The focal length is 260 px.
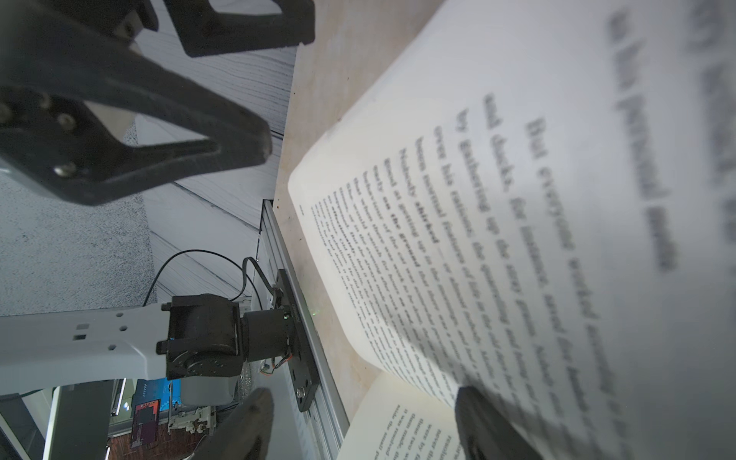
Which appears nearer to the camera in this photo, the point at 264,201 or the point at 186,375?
the point at 186,375

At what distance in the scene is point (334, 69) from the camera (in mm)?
271

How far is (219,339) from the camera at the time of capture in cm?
28.9

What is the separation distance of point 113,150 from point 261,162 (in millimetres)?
47

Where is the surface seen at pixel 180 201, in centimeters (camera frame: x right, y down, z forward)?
(-35.6, -7.2, 49.7)

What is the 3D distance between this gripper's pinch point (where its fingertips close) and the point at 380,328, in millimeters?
38

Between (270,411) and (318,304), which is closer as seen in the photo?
(270,411)

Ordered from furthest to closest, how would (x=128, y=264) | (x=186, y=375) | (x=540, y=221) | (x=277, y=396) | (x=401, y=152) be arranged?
(x=128, y=264)
(x=277, y=396)
(x=186, y=375)
(x=401, y=152)
(x=540, y=221)

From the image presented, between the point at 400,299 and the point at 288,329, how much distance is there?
0.27 m

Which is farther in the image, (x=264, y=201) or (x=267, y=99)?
(x=264, y=201)

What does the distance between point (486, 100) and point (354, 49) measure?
22.4 cm

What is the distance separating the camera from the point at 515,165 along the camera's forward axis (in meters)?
0.06

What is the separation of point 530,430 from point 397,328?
0.06 meters

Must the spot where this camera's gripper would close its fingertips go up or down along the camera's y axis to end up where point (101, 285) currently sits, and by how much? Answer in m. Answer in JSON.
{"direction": "down", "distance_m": 0.034}

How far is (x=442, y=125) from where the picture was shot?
71 millimetres

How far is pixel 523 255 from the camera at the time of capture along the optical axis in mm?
67

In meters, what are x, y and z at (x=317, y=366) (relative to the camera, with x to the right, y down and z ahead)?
(-0.053, 0.133, 0.293)

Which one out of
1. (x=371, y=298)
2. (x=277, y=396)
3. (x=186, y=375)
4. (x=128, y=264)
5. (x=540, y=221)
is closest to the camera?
(x=540, y=221)

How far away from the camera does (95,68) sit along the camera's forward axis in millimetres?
62

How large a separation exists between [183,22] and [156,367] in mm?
287

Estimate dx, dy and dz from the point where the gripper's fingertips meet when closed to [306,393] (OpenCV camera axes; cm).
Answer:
(-6.9, 11.5, 20.6)

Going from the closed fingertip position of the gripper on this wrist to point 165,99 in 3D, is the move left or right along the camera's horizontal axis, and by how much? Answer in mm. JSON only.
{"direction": "left", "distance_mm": 55}

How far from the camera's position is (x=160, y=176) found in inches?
3.67

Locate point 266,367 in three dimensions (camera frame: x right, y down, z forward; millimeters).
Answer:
(-138, 167, 363)

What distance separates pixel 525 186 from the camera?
60 mm

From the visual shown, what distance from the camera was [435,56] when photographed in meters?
0.07

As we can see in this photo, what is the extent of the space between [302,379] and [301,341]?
1.59 inches
